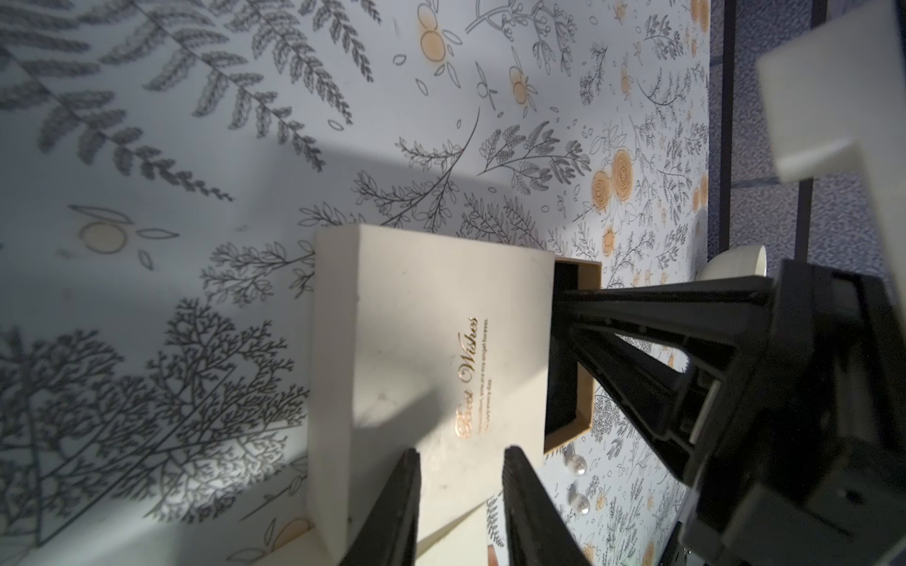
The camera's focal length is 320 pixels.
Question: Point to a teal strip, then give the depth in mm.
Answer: I can't tell, because I don't see any teal strip.

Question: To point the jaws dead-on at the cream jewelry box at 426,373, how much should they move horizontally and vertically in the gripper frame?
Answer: Correction is 9 millimeters left and 20 millimeters up.

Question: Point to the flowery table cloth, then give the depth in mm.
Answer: 171,146, 83 millimeters

